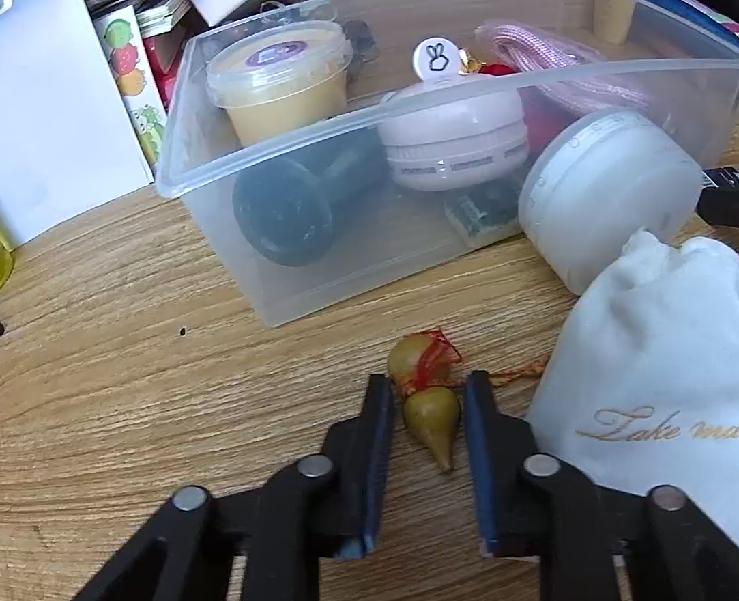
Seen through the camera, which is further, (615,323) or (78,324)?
(78,324)

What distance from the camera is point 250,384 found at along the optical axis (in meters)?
0.141

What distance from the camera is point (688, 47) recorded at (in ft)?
0.476

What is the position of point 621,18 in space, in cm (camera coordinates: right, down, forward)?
(14.9, -17.5, 17.9)

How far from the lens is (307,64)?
14.9 centimetres

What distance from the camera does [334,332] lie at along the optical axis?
14.9 cm

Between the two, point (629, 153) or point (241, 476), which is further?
point (241, 476)

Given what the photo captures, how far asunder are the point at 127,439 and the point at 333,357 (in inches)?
3.41

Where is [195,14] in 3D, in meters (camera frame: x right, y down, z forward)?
(-0.121, -0.180, 0.210)

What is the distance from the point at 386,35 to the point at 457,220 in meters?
0.155

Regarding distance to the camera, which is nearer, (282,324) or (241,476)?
(241,476)

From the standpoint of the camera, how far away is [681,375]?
0.071m

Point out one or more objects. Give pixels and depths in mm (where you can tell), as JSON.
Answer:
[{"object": "little gourd charm", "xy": [431, 423], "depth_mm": 113}, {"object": "clear bin", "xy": [649, 72]}, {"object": "white drawstring pouch", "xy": [677, 399], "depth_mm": 72}]

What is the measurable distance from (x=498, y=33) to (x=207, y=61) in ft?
0.524

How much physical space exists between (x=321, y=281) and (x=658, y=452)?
11.3cm

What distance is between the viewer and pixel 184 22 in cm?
21.1

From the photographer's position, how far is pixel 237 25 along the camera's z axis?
0.613ft

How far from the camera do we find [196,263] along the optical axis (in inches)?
7.11
